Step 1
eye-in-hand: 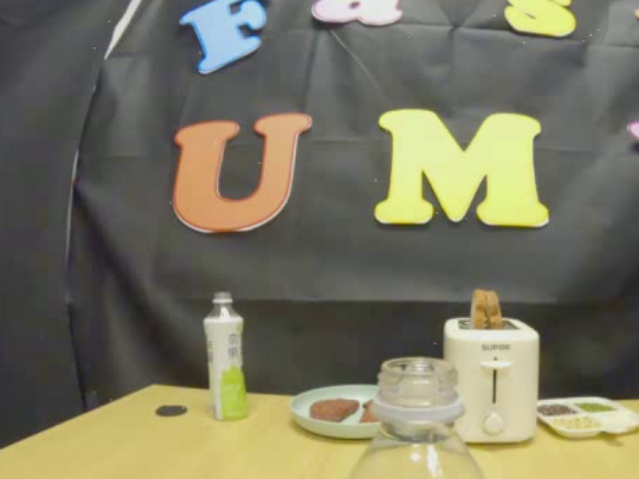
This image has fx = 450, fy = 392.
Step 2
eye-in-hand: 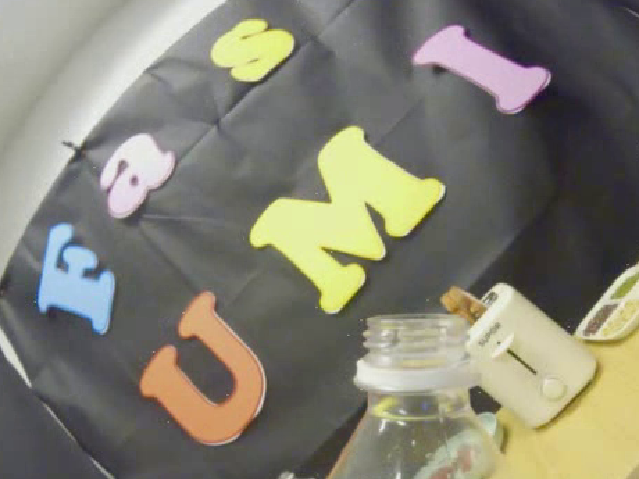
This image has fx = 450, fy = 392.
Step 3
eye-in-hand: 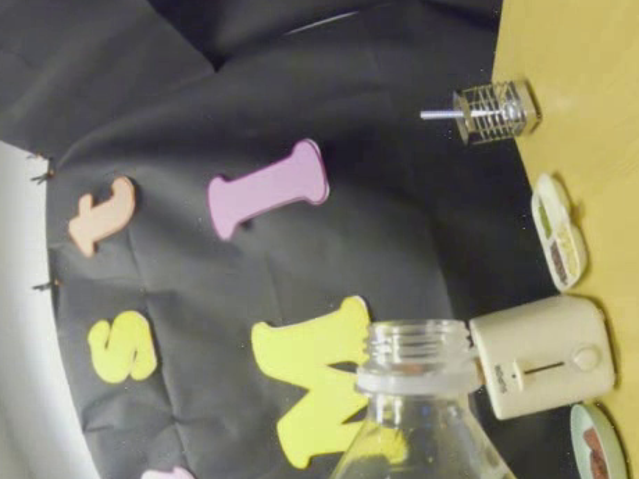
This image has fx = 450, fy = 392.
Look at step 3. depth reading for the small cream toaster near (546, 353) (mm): 424
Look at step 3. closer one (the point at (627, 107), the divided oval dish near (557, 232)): point at (627, 107)
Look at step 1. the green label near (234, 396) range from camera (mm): 642
